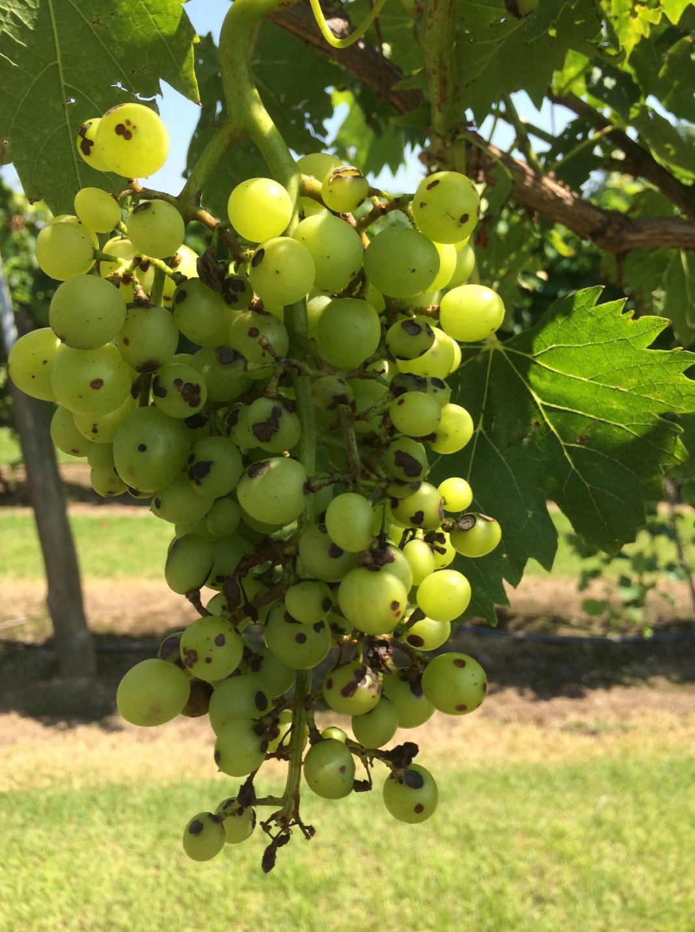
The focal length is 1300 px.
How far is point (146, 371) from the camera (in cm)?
27.4
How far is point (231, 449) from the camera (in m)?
0.276
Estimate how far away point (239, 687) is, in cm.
26.9
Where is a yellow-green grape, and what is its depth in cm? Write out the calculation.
Position in the image: (92, 379)
Endpoints: (51, 378), (131, 381)
Size in the image = √((131 - 51)² + (381 - 378)²) = 80 px
Physical size ≈ 1.7 cm
Distance from the camera = focal length × physical size / size in the image = 1300 × 1.7 / 80 = 27.6 cm
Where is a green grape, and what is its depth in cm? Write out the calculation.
Position in the image: (150, 449)
Endpoints: (144, 491), (156, 408)
Size in the image = √((156 - 144)² + (491 - 408)²) = 84 px
Physical size ≈ 1.8 cm
Distance from the camera = focal length × physical size / size in the image = 1300 × 1.8 / 84 = 27.9 cm
